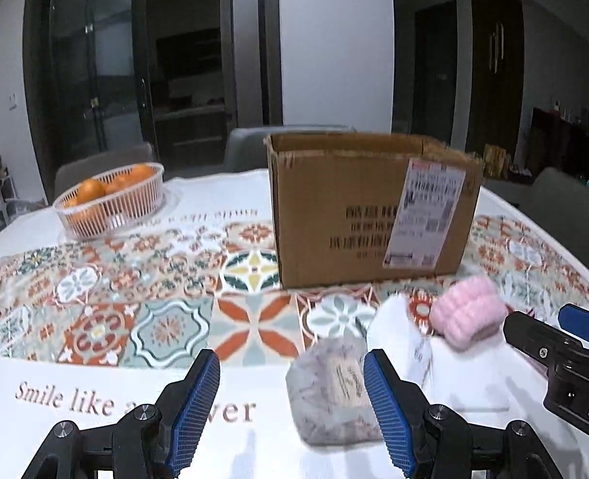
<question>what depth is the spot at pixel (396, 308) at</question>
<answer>approximately 26 centimetres</answer>
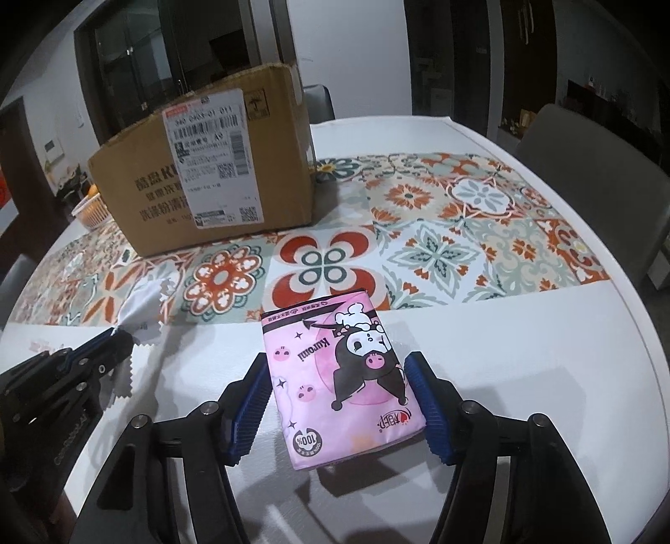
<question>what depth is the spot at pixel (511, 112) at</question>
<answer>approximately 156 centimetres</answer>
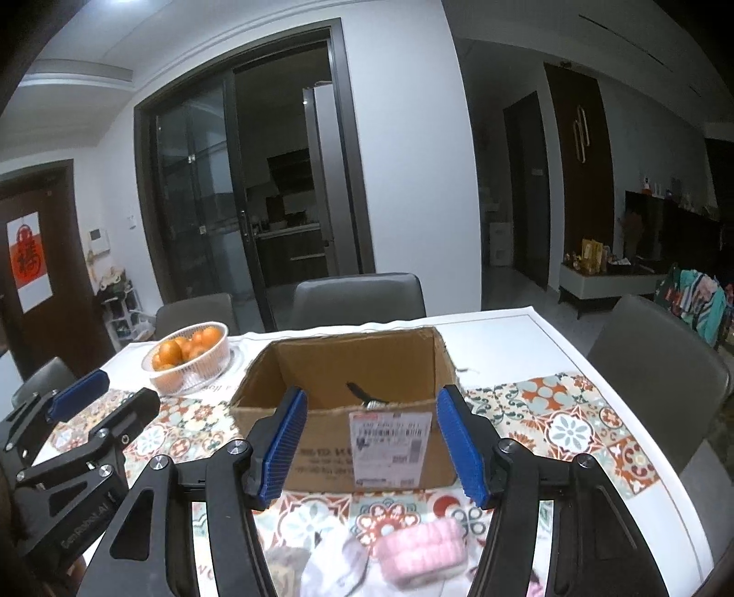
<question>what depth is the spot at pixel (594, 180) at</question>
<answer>approximately 174 centimetres</answer>
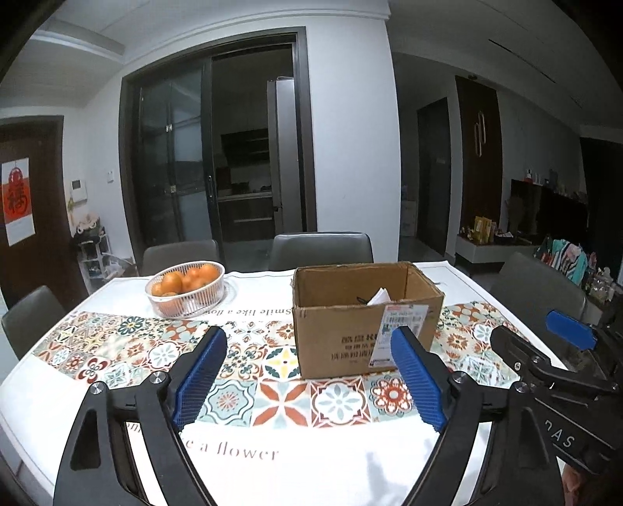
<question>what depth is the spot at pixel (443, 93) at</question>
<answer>approximately 206 centimetres</answer>
